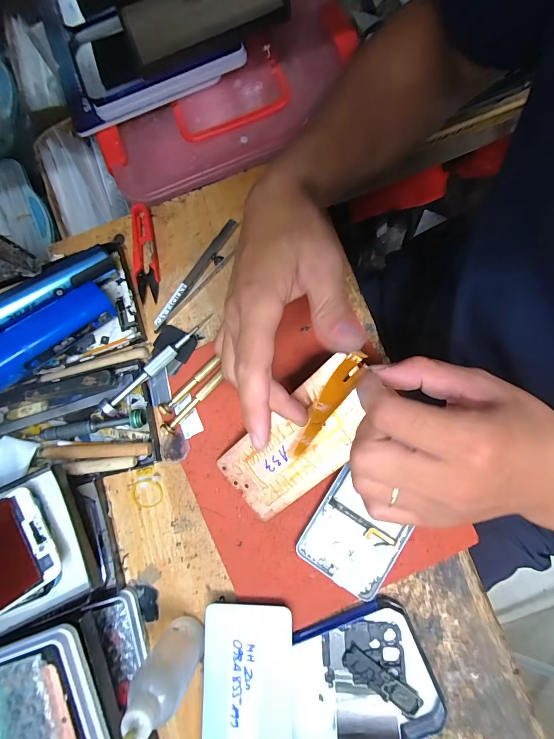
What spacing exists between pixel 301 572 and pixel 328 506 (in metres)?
0.061

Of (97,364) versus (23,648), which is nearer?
(23,648)

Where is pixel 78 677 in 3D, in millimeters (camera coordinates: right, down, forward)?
(-134, 207, 229)

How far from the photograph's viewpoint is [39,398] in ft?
1.033

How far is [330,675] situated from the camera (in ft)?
0.912

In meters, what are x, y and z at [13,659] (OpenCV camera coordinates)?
(-0.171, 0.188, 0.220)

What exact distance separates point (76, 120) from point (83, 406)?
0.331 metres

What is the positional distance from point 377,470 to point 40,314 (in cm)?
29.6

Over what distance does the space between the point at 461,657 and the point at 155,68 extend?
622 millimetres

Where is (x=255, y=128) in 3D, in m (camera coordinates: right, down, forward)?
(-0.025, -0.274, 0.387)

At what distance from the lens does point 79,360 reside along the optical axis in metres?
0.325

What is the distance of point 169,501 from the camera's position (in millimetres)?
310

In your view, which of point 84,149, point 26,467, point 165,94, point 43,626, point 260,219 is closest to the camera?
point 260,219

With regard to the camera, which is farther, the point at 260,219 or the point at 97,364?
the point at 97,364

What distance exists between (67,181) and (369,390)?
493 millimetres

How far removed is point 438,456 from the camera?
0.172 metres

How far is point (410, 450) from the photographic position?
17.9cm

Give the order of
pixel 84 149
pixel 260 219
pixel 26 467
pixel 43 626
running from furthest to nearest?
pixel 84 149, pixel 26 467, pixel 43 626, pixel 260 219

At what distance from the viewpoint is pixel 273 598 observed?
0.288 metres

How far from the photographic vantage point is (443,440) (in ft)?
0.550

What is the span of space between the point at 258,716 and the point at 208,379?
271 millimetres

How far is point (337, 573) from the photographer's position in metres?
0.282

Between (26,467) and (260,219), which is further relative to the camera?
(26,467)
